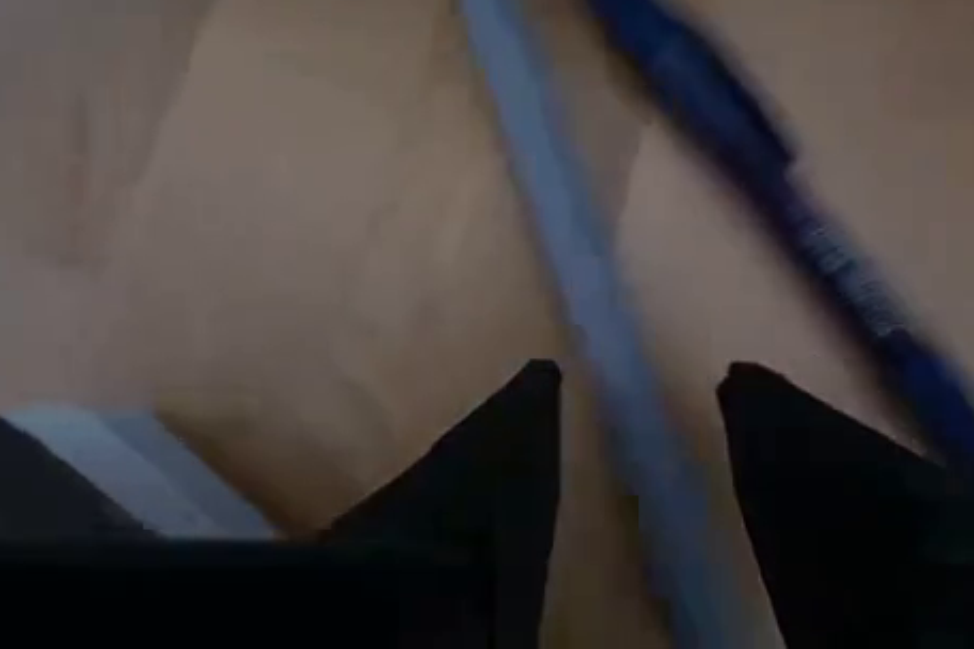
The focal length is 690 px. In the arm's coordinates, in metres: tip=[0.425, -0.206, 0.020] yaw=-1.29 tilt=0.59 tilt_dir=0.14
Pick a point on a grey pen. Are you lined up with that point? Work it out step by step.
Grey pen: at (571, 276)
Spot straight below the gripper: (634, 393)
Gap right in the image: about -0.010 m
Gap up in the image: about 0.020 m
Image right, in the arm's axes = (cos(yaw), sin(yaw)) = (cos(-1.29), sin(-1.29)) = (0.277, -0.961)
Image up, in the arm's axes = (-sin(yaw), cos(yaw)) = (0.961, 0.277)
Move = gap right * image right + gap up * image up = -0.010 * (0.277, -0.961) + 0.020 * (0.961, 0.277) = (0.016, 0.015) m
Target = tip + move = (0.425, -0.206) + (0.016, 0.015) = (0.441, -0.191) m
Distance to move = sqrt(0.016^2 + 0.015^2) = 0.022 m
Lined up (within 0.02 m)? 0.022 >= 0.02, so no
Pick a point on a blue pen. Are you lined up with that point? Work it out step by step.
Blue pen: at (806, 246)
Spot straight below the gripper: (634, 393)
Gap right in the image: about 0.030 m
Gap up in the image: about 0.025 m
Image right, in the arm's axes = (cos(yaw), sin(yaw)) = (cos(-1.29), sin(-1.29)) = (0.277, -0.961)
Image up, in the arm's axes = (-sin(yaw), cos(yaw)) = (0.961, 0.277)
Move = gap right * image right + gap up * image up = 0.030 * (0.277, -0.961) + 0.025 * (0.961, 0.277) = (0.032, -0.022) m
Target = tip + move = (0.425, -0.206) + (0.032, -0.022) = (0.457, -0.228) m
Distance to move = sqrt(0.032^2 + (-0.022)^2) = 0.039 m
Lined up (within 0.02 m)? 0.039 >= 0.02, so no
